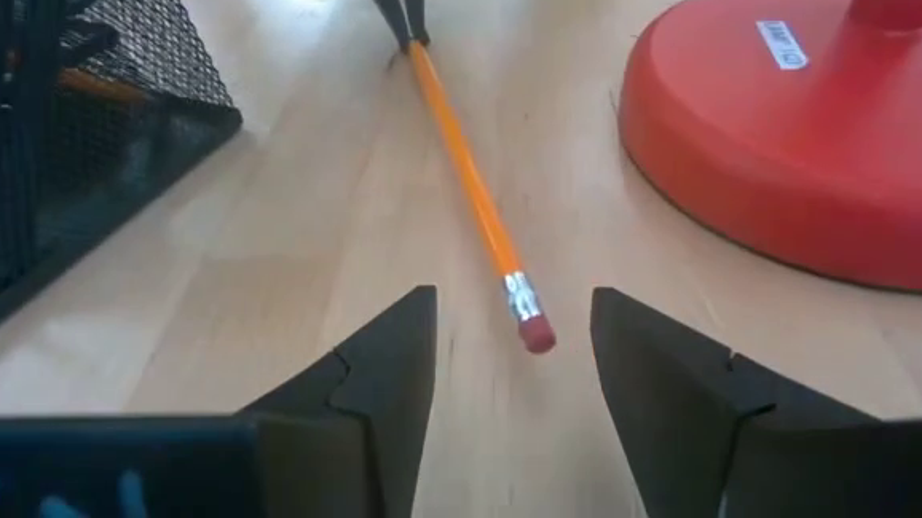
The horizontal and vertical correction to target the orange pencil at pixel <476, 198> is 0.010 meters to the left and 0.008 meters up.
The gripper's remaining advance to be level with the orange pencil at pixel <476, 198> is 0.063 meters.
